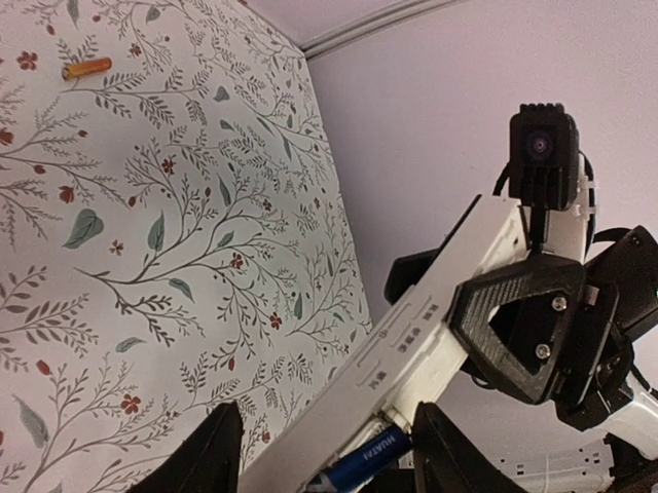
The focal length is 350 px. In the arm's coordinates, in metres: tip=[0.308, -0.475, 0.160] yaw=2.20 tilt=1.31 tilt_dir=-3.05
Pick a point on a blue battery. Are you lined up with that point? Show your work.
Blue battery: pixel (362, 464)
Spot straight below the gripper: (327, 422)
Offset right in the image: about 0.006 m
Offset up in the image: about -0.013 m
Image right, in the arm's axes = (cos(yaw), sin(yaw)) = (cos(2.20), sin(2.20)) = (-0.589, 0.808)
Image up, in the arm's axes = (-sin(yaw), cos(yaw)) = (-0.808, -0.589)
Move = offset right * image right + offset up * image up = 0.006 * (-0.589, 0.808) + (-0.013) * (-0.808, -0.589) = (0.007, 0.013) m
New position = tip + move = (0.308, -0.475) + (0.007, 0.013) = (0.315, -0.462) m
Length of the move = sqrt(0.007^2 + 0.013^2) = 0.015 m
Lined up (within 0.02 m)? 0.015 < 0.02, so yes
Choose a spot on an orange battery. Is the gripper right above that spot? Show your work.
Orange battery: pixel (89, 67)
Spot straight below the gripper: (327, 422)
Offset right in the image: about -0.087 m
Offset up in the image: about 0.204 m
Image right, in the arm's axes = (cos(yaw), sin(yaw)) = (cos(2.20), sin(2.20)) = (-0.589, 0.808)
Image up, in the arm's axes = (-sin(yaw), cos(yaw)) = (-0.808, -0.589)
Move = offset right * image right + offset up * image up = -0.087 * (-0.589, 0.808) + 0.204 * (-0.808, -0.589) = (-0.114, -0.190) m
New position = tip + move = (0.308, -0.475) + (-0.114, -0.190) = (0.194, -0.665) m
Length of the move = sqrt((-0.114)^2 + (-0.190)^2) = 0.222 m
Lined up (within 0.02 m)? 0.222 >= 0.02, so no
